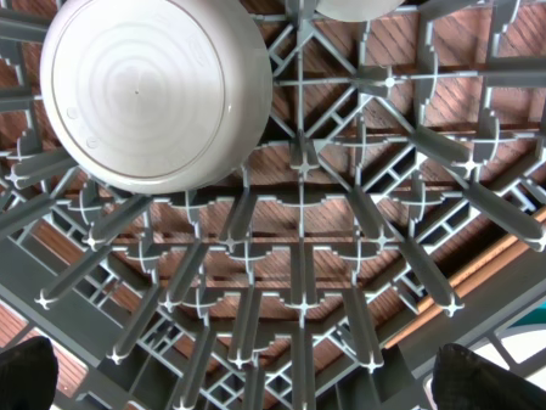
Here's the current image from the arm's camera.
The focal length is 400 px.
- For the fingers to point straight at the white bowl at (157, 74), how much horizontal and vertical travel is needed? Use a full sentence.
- The sideways and vertical offset from the gripper's axis to the white bowl at (157, 74) is 0.039 m left and 0.053 m up.
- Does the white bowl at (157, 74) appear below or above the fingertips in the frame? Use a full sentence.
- In the frame, the white bowl at (157, 74) is above the fingertips.
